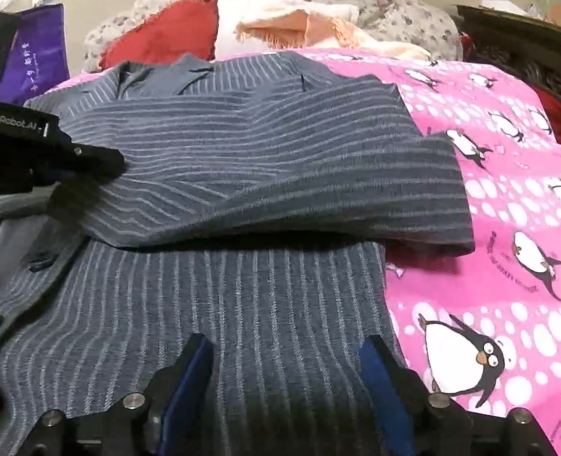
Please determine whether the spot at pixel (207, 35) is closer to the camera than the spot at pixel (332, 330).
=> No.
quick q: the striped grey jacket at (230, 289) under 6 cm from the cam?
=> No.
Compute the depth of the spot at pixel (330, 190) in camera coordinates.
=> 14.0 cm.
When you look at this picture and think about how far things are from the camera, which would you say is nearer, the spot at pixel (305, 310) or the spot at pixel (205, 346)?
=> The spot at pixel (205, 346).
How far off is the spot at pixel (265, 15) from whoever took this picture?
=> 60.2 cm.
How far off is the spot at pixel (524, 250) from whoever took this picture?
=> 16.5 cm.
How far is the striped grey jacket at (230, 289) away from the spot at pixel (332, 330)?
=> 5.0 cm.
